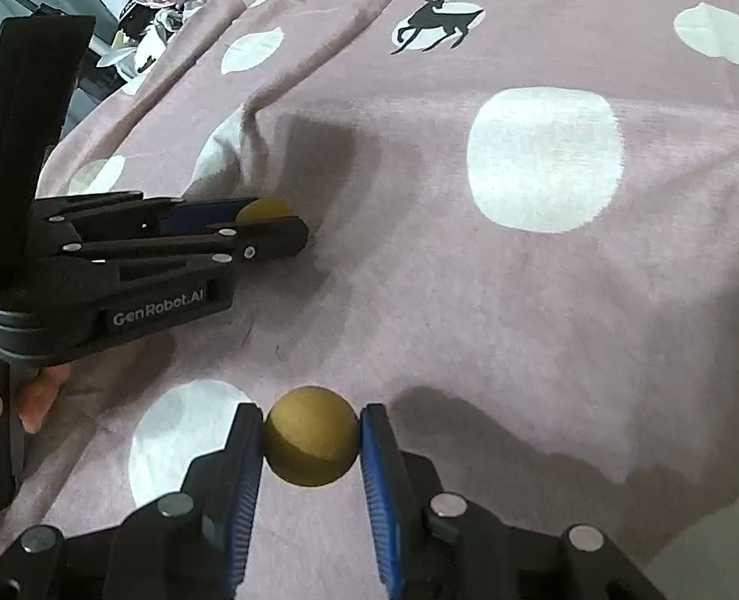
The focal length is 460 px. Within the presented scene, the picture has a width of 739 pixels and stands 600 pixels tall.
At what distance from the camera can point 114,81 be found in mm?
1141

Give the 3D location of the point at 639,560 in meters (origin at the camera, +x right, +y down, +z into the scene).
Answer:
(0.077, 0.071, 0.096)

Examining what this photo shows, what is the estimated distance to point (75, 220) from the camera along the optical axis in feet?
0.549

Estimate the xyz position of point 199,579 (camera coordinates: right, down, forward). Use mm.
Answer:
(-26, 46, 61)

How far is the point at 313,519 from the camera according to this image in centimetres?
14.5

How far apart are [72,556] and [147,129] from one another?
40.9cm

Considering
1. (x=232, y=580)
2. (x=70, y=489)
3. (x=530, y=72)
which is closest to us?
(x=232, y=580)

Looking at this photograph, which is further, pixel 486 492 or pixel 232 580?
pixel 486 492

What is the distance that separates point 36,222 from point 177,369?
0.095 meters

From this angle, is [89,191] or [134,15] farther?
[134,15]

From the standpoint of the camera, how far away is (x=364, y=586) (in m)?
0.126

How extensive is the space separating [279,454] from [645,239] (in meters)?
0.142

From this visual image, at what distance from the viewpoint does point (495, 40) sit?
244mm

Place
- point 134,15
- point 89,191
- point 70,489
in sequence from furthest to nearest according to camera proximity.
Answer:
point 134,15 → point 89,191 → point 70,489

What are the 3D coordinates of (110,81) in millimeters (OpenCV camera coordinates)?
(-782, -685, 1135)

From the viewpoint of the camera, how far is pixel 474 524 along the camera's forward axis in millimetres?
72

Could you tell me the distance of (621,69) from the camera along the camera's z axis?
0.195 metres

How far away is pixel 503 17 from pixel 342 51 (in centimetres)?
11.7

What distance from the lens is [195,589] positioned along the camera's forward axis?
0.060m

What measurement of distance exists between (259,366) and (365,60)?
0.214 meters

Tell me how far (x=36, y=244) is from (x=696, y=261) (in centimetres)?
23.2

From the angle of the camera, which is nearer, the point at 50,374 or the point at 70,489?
the point at 50,374

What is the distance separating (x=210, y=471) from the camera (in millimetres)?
85
